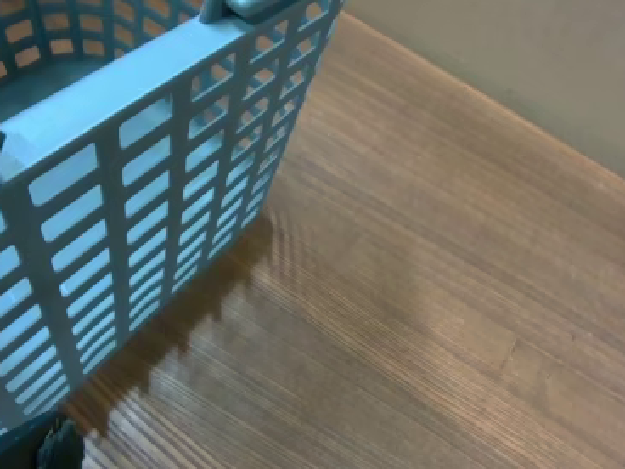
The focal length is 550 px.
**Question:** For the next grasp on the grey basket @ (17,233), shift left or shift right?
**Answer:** left

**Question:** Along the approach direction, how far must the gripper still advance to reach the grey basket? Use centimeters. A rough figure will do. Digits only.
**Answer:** 9

